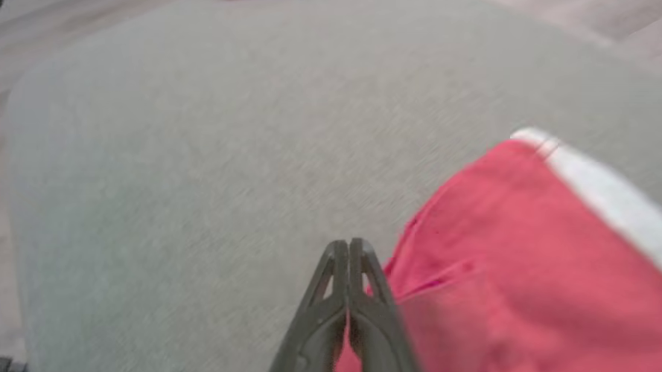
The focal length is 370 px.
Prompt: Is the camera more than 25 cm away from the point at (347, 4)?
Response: yes

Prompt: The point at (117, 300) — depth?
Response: 0.20 m

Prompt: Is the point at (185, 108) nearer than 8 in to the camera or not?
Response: no

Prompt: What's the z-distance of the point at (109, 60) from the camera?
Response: 0.38 m

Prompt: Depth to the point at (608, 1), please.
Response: 1.12 m

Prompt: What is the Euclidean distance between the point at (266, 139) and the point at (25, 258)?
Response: 0.18 m

